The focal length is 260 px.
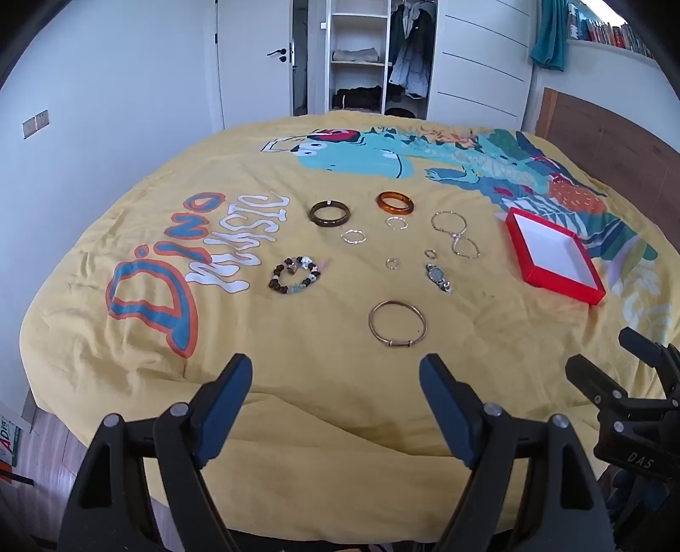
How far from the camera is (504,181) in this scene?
2.134 feet

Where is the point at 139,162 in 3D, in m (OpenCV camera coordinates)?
(-1.335, -0.838, 1.238)

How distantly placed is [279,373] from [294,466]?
113 mm

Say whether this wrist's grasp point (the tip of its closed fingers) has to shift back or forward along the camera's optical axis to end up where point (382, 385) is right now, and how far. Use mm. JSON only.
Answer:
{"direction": "forward", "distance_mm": 118}

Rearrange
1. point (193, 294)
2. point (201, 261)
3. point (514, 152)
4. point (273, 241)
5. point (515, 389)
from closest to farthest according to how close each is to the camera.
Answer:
point (515, 389) → point (193, 294) → point (201, 261) → point (273, 241) → point (514, 152)

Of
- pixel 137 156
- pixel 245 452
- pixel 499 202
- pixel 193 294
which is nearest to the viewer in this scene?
pixel 245 452

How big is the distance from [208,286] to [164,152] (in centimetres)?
189.6

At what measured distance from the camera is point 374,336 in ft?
0.960

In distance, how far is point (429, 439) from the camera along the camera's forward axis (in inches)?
8.22

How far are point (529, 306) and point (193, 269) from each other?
51.0 cm

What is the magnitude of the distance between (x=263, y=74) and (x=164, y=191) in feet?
5.380

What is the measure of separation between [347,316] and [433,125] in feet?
4.237

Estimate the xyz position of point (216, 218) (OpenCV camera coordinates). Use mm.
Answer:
(-228, -131, 449)

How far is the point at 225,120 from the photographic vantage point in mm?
1906

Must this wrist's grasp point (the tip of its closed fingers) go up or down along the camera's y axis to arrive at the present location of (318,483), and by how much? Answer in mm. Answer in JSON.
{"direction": "down", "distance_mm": 96}

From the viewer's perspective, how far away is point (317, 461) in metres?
0.153

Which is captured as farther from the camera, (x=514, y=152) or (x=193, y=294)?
(x=514, y=152)

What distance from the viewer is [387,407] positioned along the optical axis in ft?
0.758

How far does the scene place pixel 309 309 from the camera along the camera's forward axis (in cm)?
31.2

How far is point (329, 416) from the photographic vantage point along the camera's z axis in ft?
0.730

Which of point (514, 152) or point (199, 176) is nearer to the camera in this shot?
point (199, 176)

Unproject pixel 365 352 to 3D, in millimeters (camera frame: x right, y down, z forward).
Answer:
(31, 71, 276)

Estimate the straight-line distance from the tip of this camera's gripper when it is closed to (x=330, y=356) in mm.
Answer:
144

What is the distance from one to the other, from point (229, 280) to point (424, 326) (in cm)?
25.9

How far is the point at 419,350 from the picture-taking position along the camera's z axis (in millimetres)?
282

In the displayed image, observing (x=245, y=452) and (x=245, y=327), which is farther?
(x=245, y=327)

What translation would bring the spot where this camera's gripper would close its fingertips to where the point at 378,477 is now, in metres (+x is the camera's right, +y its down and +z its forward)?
(0.029, 0.097, 0.012)
